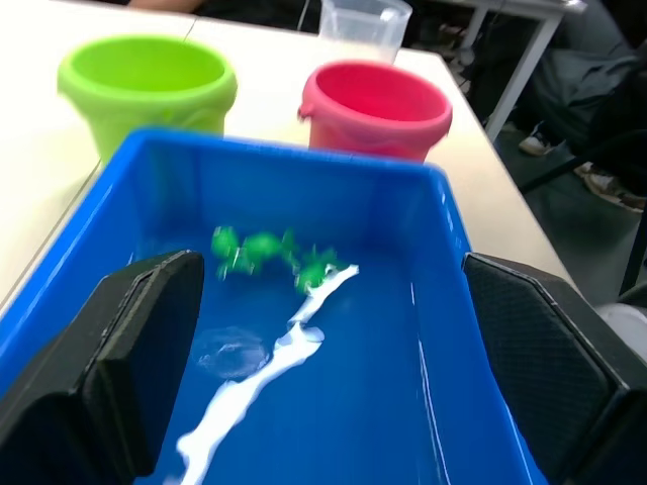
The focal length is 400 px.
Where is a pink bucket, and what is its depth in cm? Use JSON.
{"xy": [387, 106], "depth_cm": 35.7}
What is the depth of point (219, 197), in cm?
25.1
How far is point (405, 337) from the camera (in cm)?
23.2
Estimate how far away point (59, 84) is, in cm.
25.4
